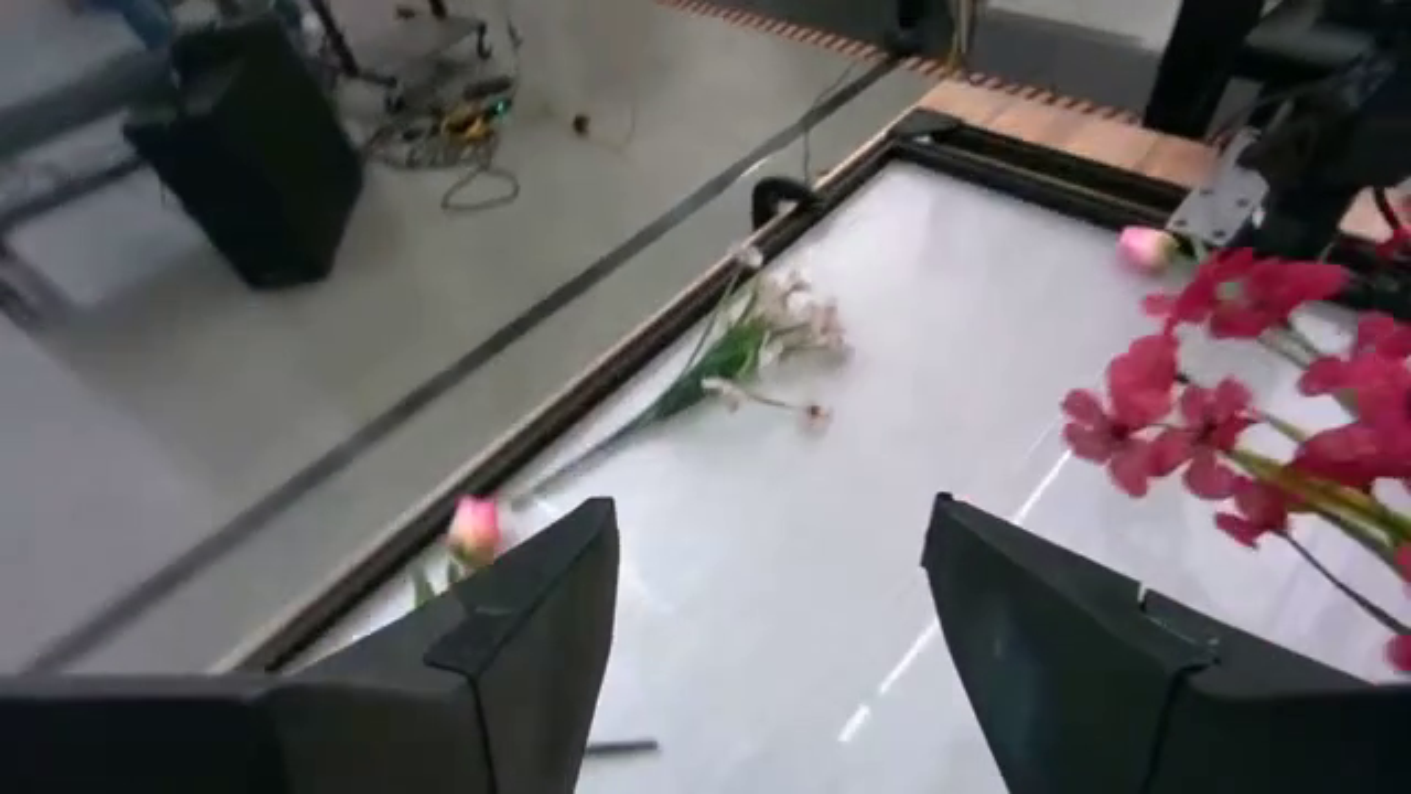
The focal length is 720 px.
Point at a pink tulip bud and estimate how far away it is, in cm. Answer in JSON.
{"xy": [472, 537], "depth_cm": 50.5}
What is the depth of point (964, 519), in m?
0.096
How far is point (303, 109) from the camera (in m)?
2.286
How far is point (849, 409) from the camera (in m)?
0.568
